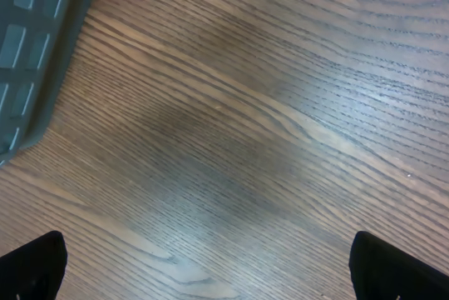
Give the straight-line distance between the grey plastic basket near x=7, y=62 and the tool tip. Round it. 16 centimetres
